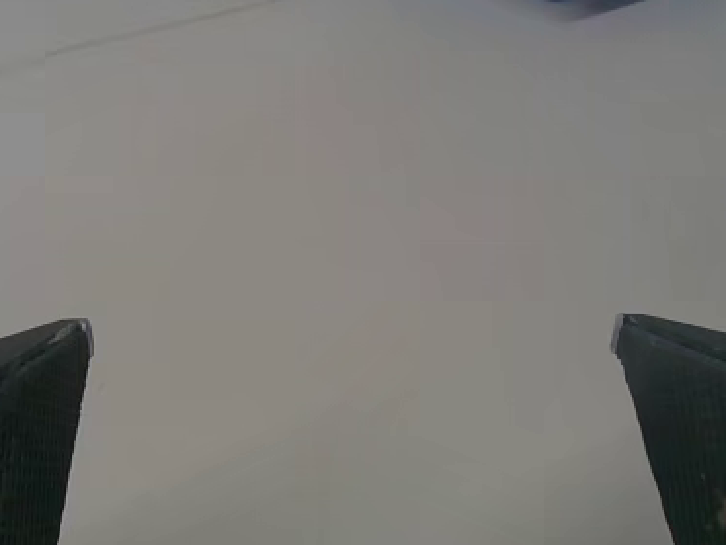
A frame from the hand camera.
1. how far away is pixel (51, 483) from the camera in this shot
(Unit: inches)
3.3 inches
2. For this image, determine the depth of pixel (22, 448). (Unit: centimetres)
7.6 centimetres
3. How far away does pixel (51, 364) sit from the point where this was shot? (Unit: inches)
3.4 inches
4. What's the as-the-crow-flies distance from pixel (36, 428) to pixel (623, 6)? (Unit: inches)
13.5 inches
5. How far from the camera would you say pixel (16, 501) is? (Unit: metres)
0.073 metres
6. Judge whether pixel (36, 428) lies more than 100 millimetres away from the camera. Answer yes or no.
no
